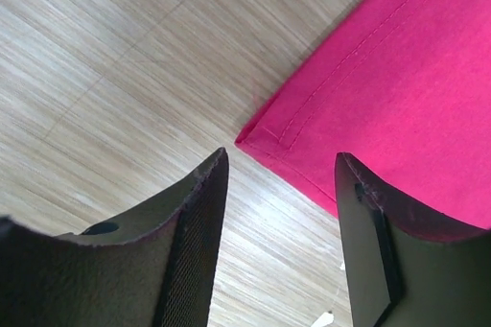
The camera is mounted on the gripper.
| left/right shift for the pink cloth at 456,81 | 8.3 cm to the right |
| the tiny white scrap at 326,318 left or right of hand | Right |
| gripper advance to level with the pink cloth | 4.6 cm |
